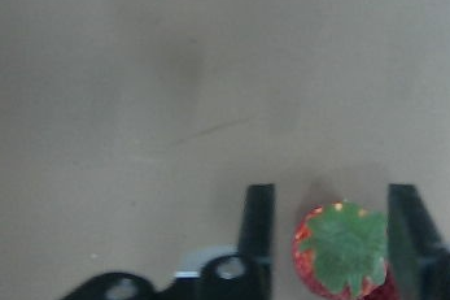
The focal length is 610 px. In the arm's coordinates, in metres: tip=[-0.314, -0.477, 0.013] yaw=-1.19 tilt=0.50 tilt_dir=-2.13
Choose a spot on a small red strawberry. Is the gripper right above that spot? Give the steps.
Small red strawberry: pixel (339, 248)
Where the gripper would land: (310, 172)
Error right in the image ≈ 0.005 m
Error up in the image ≈ -0.022 m
Image right, in the arm's axes = (cos(yaw), sin(yaw)) = (cos(-1.19), sin(-1.19)) = (0.372, -0.928)
Image up, in the arm's axes = (-sin(yaw), cos(yaw)) = (0.928, 0.372)
Move = error right · image right + error up · image up = 0.005 · (0.372, -0.928) + (-0.022) · (0.928, 0.372) = (-0.019, -0.013) m
Goal = tip + move = (-0.314, -0.477) + (-0.019, -0.013) = (-0.333, -0.490) m
Distance to move = √((-0.019)² + (-0.013)²) = 0.023 m
Lined up (within 0.02 m)? 0.023 ≥ 0.02, so no
